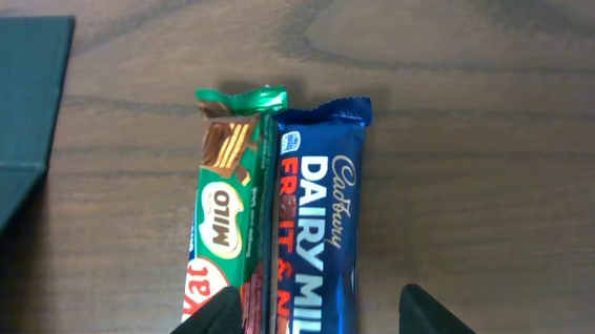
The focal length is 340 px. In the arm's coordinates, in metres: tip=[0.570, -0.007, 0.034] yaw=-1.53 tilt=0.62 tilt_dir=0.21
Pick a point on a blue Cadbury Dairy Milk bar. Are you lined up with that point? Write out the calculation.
Blue Cadbury Dairy Milk bar: pixel (320, 220)
Going straight down, the gripper lands at: (323, 302)
Error right in the picture ≈ -0.001 m
Error up in the picture ≈ 0.028 m
Picture right, in the arm's axes = (cos(yaw), sin(yaw)) = (cos(-1.53), sin(-1.53)) = (0.041, -0.999)
Picture up, in the arm's axes = (-sin(yaw), cos(yaw)) = (0.999, 0.041)
Move = error right · picture right + error up · picture up = -0.001 · (0.041, -0.999) + 0.028 · (0.999, 0.041) = (0.028, 0.002) m
Goal = tip + move = (0.570, -0.007) + (0.028, 0.002) = (0.598, -0.005) m
Distance to move = √(0.028² + 0.002²) = 0.028 m
Lined up (within 0.02 m)? 0.028 ≥ 0.02, so no
